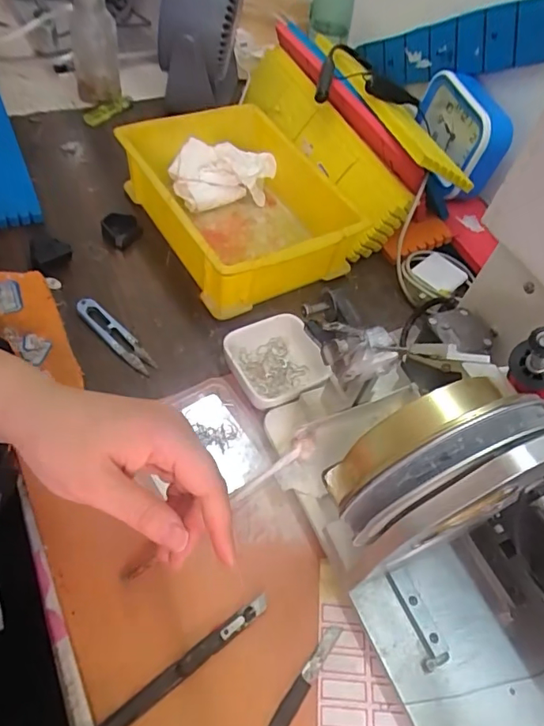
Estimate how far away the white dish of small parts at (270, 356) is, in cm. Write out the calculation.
Endpoints: (253, 323), (295, 399)
Actual size ≈ 8.0 cm
Size in pixels = √((295 - 253)² + (399 - 323)²) = 87 px
Focal length ≈ 500 px
Depth = focal length × actual size / size in pixels = 500 × 8.0 / 87 = 46.0 cm
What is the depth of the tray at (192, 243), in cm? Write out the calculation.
Endpoints: (114, 130), (348, 271)
Actual size ≈ 30.5 cm
Size in pixels = √((348 - 114)² + (271 - 130)²) = 273 px
Depth = focal length × actual size / size in pixels = 500 × 30.5 / 273 = 55.9 cm
